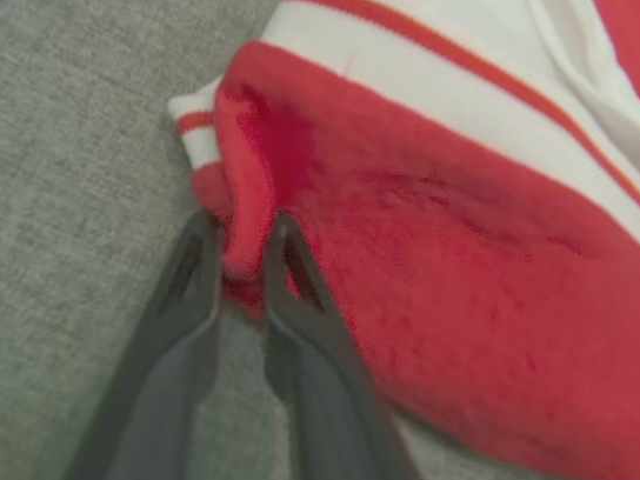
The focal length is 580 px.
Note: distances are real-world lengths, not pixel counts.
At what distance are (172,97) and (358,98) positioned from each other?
0.126ft

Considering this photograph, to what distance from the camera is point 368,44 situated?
9.7 cm

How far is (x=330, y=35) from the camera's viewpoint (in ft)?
0.316

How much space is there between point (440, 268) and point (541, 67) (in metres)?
0.053

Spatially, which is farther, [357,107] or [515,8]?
[515,8]

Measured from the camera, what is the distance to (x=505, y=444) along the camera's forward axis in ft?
0.353

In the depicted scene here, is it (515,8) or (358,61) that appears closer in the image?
(358,61)

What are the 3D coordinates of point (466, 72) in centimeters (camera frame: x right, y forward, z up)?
(2.5, 10.0, 2.9)

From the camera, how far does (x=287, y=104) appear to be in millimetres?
95

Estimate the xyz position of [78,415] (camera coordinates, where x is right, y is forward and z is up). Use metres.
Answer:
(-0.037, 0.085, -0.027)

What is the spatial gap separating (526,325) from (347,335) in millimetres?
38

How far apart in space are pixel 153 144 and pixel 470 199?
0.187ft

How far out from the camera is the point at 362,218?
102 mm

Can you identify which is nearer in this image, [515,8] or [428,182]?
[428,182]

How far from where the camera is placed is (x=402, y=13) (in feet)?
0.324

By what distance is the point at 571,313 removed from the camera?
0.339 feet

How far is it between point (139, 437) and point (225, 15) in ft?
0.309

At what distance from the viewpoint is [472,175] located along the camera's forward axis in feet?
0.323

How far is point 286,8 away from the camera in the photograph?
99 mm

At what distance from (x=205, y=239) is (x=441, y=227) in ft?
0.133

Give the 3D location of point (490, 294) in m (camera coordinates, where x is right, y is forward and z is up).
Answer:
(0.028, 0.103, -0.009)
